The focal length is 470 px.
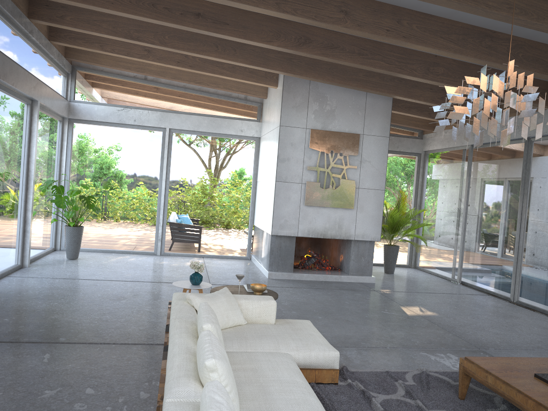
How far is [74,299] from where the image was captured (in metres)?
5.88

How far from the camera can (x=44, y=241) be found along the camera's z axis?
8.96 metres

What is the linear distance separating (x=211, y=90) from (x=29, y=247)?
4763 mm

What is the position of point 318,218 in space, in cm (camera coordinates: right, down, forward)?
(79, 22, 845)

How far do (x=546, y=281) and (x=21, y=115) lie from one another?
8.40 metres

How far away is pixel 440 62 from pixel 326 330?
13.7 ft

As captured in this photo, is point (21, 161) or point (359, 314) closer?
point (359, 314)

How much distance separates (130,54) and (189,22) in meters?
2.46

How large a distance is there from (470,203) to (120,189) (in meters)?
6.86

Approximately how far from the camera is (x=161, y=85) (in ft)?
32.4

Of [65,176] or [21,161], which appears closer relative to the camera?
[21,161]

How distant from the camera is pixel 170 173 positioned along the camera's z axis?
32.9ft

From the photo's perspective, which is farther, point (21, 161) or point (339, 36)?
point (21, 161)

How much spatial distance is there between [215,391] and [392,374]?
8.25 feet

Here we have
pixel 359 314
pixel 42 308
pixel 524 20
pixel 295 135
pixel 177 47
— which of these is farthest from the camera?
pixel 295 135

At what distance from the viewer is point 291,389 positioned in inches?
116

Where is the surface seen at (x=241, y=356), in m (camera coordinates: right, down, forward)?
(-0.24, 1.10, 3.44)

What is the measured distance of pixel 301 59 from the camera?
301 inches

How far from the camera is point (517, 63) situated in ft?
18.9

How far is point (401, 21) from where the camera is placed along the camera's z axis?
547cm

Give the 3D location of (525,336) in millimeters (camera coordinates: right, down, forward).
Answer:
(3090, 1609, 5836)

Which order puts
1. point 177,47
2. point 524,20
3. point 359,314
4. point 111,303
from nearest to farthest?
point 524,20
point 111,303
point 359,314
point 177,47

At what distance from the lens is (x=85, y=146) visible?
31.8 ft
